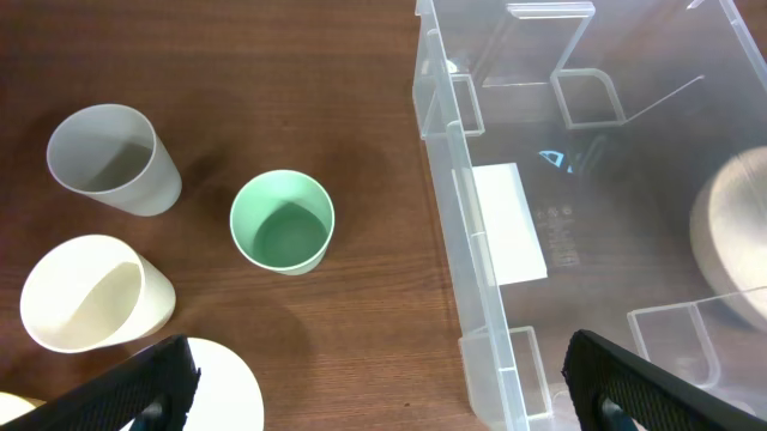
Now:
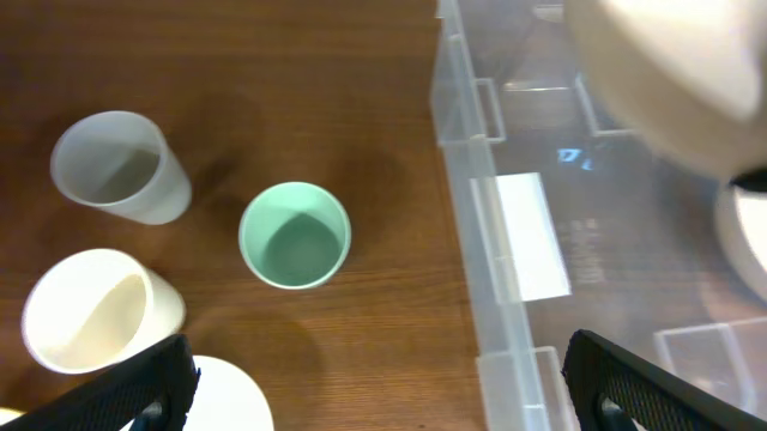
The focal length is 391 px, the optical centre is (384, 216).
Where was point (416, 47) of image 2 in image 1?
[399, 45]
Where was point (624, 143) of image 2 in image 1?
[598, 135]
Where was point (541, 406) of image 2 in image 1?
[512, 369]
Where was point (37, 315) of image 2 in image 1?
[33, 297]
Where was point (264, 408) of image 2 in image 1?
[255, 391]
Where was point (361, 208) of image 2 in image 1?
[347, 199]
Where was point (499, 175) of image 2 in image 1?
[476, 165]
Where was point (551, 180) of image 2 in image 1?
[527, 170]
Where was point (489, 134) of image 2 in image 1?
[468, 127]
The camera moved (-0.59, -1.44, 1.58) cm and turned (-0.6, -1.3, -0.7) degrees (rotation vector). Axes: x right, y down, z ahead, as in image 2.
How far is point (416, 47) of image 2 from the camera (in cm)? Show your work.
In image 1: (399, 45)
Lens distortion: small
Corrected for the turn = (399, 45) rotated by (0.6, 1.3, 0.7) degrees = (410, 40)
Parallax in y = 40 − 47 = -7 px, too small to triangulate
Estimated depth ≈ 44.2 cm
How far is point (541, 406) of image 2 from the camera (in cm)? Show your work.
In image 1: (512, 369)
Lens distortion: small
Corrected for the turn = (512, 369) rotated by (0.6, 1.3, 0.7) degrees = (519, 367)
Parallax in y = 367 − 406 = -39 px
Pixels from centre = 367 − 216 = 151 px
Depth = (focal length × move down − pixels from centre × move ahead) / parallax = (391 × (-1.44) − 151 × 1.58) / (-39) = (-563.04 − 238.58) / (-39) = -801.62 / (-39) = 20.6 cm
